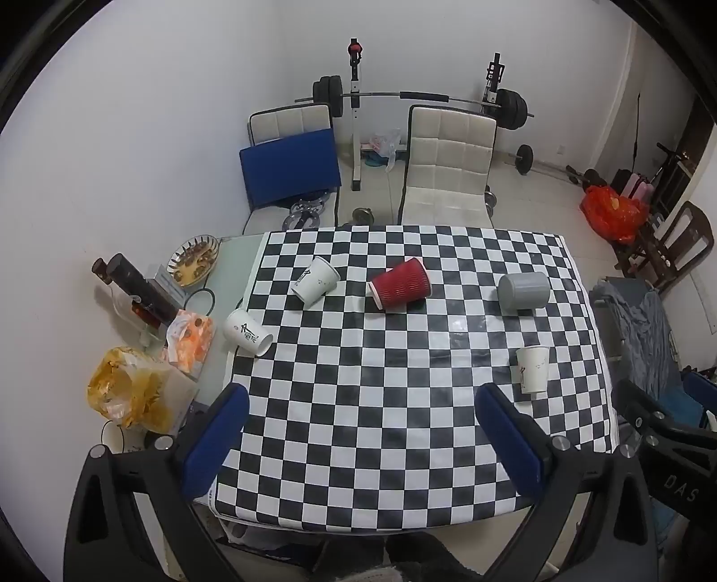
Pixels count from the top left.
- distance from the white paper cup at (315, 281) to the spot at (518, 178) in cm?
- Approximately 239.0 centimeters.
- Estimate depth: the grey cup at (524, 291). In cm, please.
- Close to 50.4 centimeters.
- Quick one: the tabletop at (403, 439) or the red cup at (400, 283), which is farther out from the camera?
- The red cup is further.
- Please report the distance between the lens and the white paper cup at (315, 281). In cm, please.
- I'd estimate 55.6 centimeters.
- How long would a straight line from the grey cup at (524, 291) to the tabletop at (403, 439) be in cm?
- Estimated: 38.2 centimeters.
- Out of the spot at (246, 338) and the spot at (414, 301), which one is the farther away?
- It would be the spot at (414, 301).
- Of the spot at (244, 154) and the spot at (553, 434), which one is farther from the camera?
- the spot at (244, 154)
